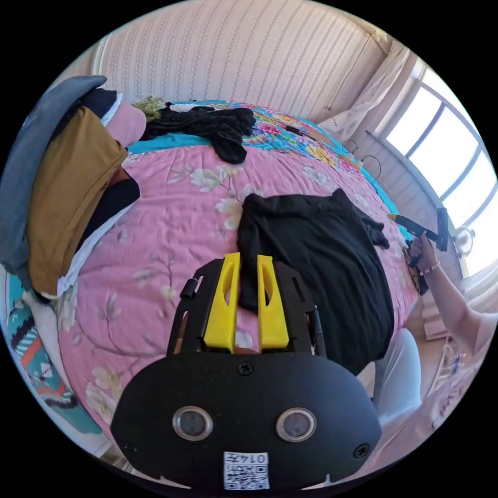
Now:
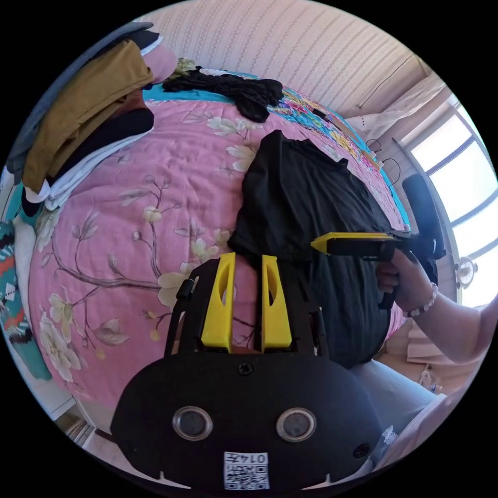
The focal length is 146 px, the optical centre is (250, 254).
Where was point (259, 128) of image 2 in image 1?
[240, 172]
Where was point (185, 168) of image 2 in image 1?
[184, 240]
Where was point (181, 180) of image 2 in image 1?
[184, 253]
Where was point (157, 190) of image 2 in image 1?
[166, 268]
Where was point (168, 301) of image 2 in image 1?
hidden
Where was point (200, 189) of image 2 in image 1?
[202, 258]
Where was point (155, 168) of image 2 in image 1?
[157, 245]
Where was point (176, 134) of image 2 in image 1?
[164, 199]
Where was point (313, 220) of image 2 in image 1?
[305, 257]
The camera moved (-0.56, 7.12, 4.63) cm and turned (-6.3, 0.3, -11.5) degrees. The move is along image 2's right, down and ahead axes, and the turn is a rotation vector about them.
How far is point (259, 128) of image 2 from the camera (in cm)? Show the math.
Same point in image 1: (240, 172)
Lens distortion: too large to triangulate
Depth ~ 34.3 cm
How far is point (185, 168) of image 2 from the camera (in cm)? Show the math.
Same point in image 1: (184, 240)
Lens distortion: too large to triangulate
Depth ~ 22.5 cm
